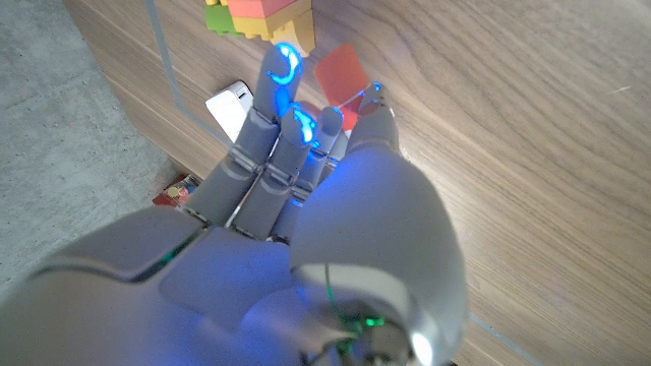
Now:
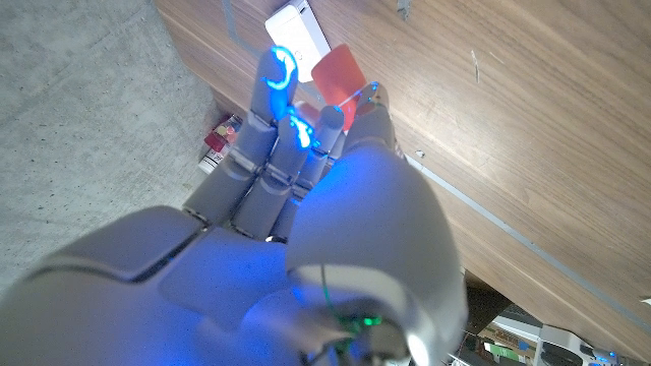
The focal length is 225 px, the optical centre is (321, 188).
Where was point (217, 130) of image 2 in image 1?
[167, 191]
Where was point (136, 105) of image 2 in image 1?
[65, 166]
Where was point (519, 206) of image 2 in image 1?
[472, 291]
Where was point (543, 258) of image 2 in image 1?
[504, 343]
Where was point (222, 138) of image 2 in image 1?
[172, 200]
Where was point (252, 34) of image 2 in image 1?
[199, 108]
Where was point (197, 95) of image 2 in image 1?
[148, 155]
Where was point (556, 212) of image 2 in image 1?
[508, 300]
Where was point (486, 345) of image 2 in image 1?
out of view
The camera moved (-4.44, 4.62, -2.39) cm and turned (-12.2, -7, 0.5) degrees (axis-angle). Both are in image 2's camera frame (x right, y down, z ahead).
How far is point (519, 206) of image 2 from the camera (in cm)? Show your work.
Match in image 1: (472, 291)
Lens distortion: small, but non-square pixels can throw off triangulation
Estimated depth: about 37.6 cm
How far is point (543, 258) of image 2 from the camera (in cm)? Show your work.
Match in image 1: (504, 343)
Lens distortion: small, but non-square pixels can throw off triangulation
Estimated depth: about 44.6 cm
